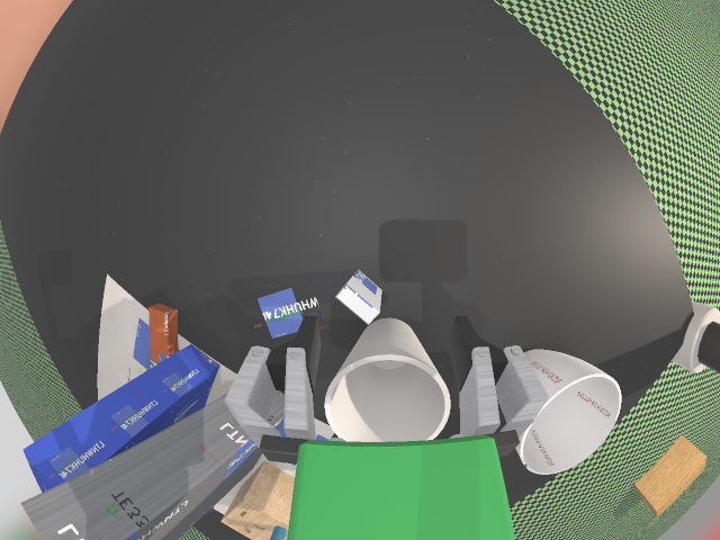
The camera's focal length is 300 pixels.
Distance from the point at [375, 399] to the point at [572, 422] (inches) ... 7
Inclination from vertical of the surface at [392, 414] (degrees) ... 6
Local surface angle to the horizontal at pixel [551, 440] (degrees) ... 82
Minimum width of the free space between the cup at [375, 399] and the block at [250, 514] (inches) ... 6
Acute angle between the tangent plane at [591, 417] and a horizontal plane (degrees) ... 84
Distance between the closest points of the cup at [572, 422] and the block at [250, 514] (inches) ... 8
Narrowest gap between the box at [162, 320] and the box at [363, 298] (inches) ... 7
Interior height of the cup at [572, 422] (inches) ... 3
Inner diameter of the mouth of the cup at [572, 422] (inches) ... 3
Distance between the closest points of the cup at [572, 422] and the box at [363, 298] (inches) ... 5
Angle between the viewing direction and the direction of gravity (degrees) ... 9
